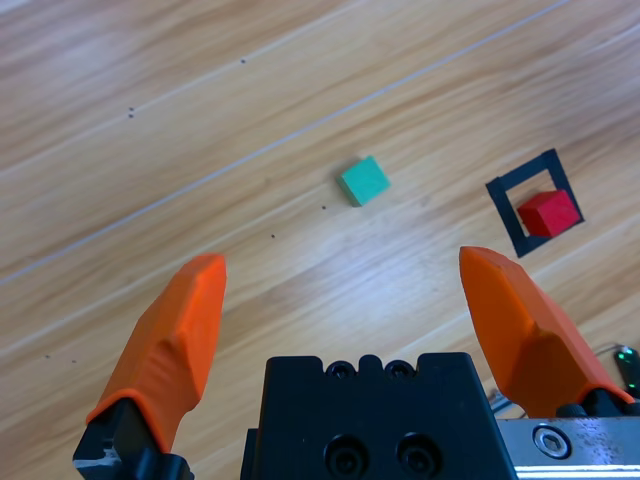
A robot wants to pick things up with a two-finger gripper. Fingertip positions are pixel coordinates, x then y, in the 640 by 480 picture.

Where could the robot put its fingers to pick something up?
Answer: [[533, 183], [547, 243]]

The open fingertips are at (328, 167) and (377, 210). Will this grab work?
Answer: Yes

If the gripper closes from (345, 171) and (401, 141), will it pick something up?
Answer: No

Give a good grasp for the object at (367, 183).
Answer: [[329, 195], [385, 163]]

